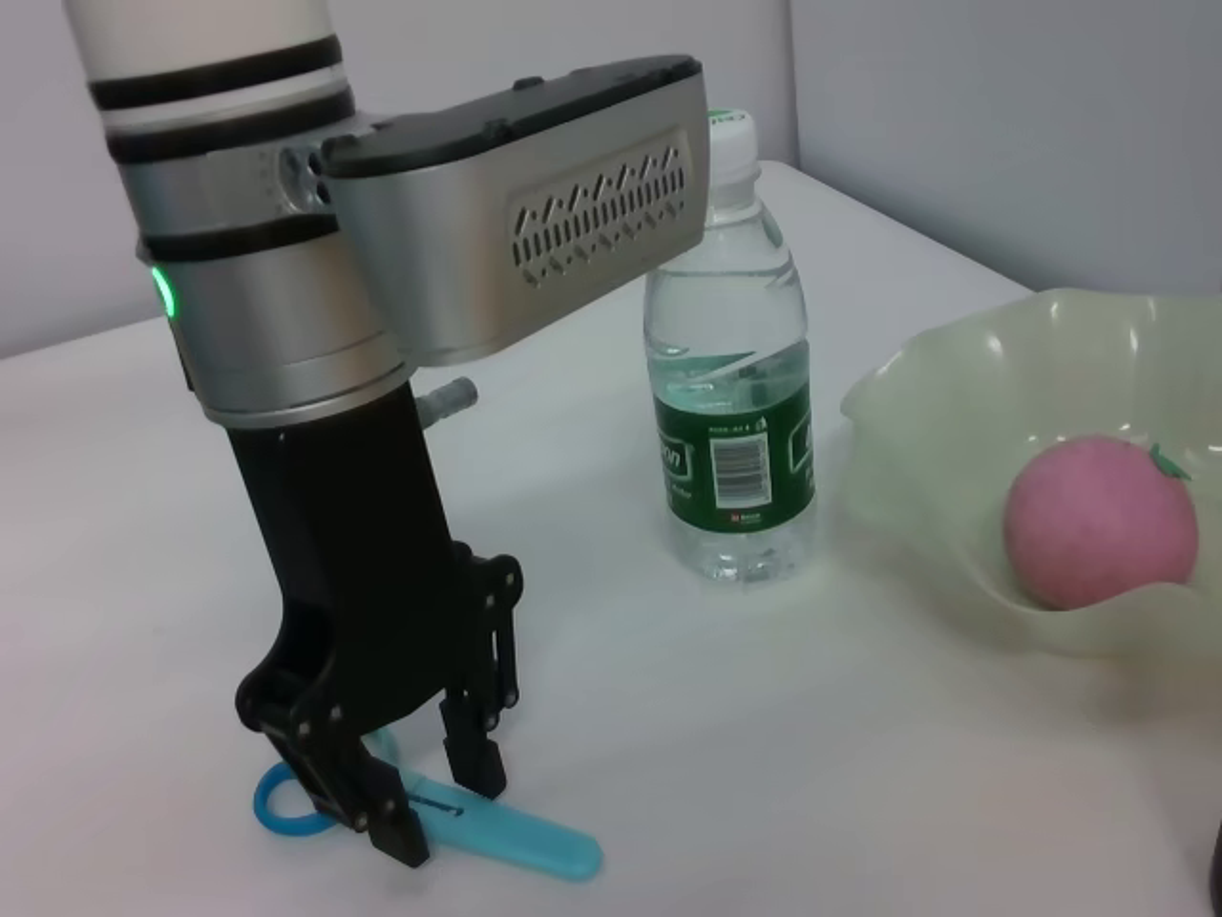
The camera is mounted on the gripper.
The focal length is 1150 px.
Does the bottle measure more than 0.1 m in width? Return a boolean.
False
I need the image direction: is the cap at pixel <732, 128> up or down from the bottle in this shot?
Up.
